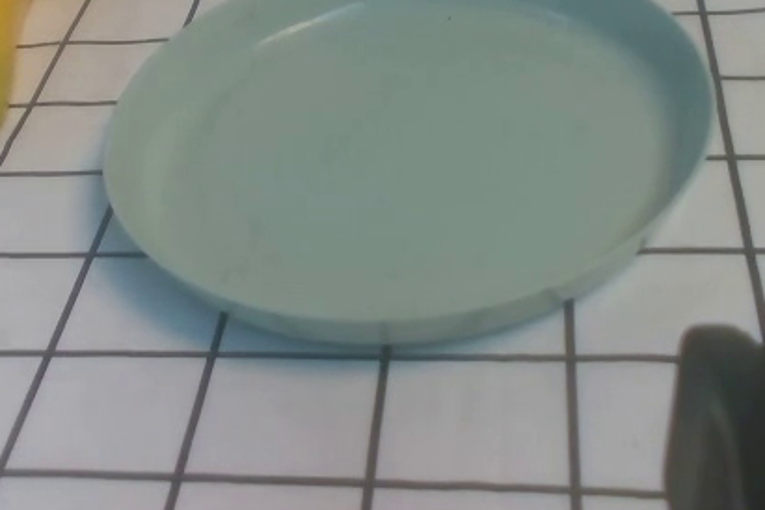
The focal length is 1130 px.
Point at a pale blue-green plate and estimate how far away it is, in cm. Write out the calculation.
Pixel: (414, 146)
Edges: (107, 184), (713, 108)
Size in pixels = √((713 - 107)² + (184 - 108)²) = 611 px
Physical size ≈ 18.7 cm
Distance from the camera = focal length × physical size / size in pixels = 1130 × 18.7 / 611 = 34.6 cm
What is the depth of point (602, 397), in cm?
28.5
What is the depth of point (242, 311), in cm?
30.8
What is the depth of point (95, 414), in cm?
30.4
